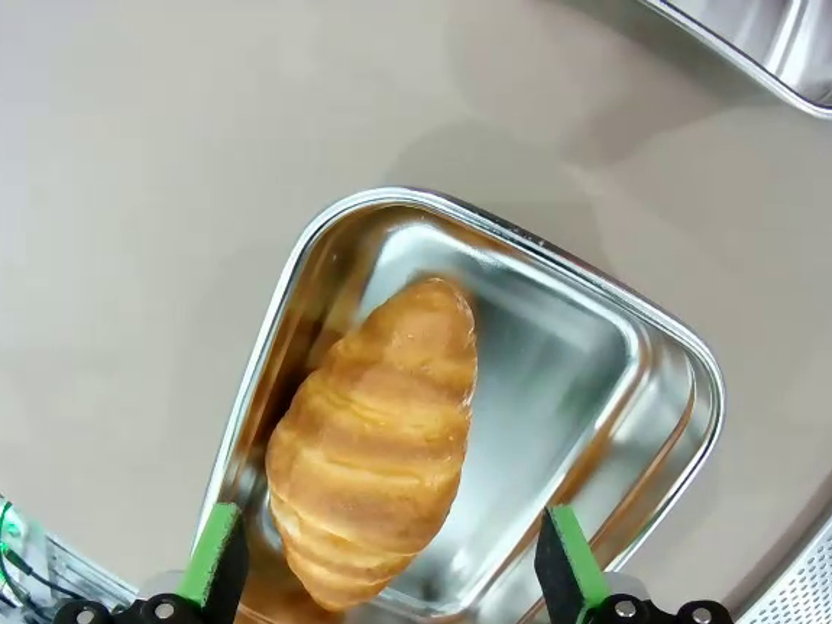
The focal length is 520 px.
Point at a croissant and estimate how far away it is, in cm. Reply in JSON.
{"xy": [374, 435], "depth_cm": 16.3}
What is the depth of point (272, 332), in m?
0.132
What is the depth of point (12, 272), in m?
0.205
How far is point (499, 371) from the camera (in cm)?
18.6
